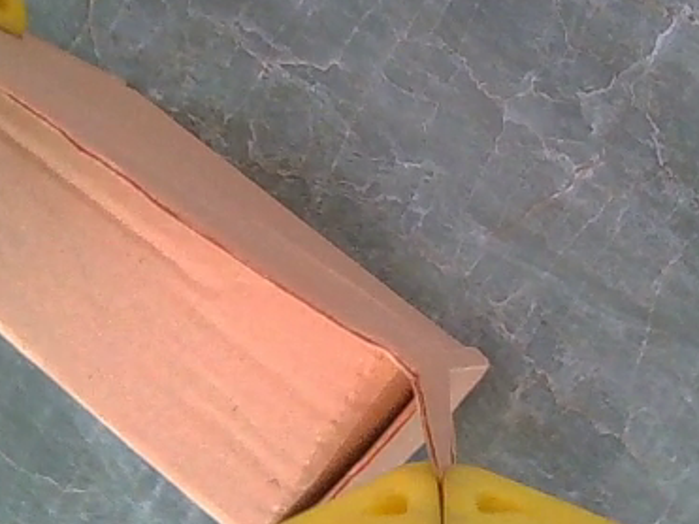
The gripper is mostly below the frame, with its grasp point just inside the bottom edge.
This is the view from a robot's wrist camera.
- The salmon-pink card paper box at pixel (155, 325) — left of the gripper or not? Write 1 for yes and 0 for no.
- 1
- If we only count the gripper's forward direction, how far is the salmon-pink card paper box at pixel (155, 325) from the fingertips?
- 1.3in ahead.
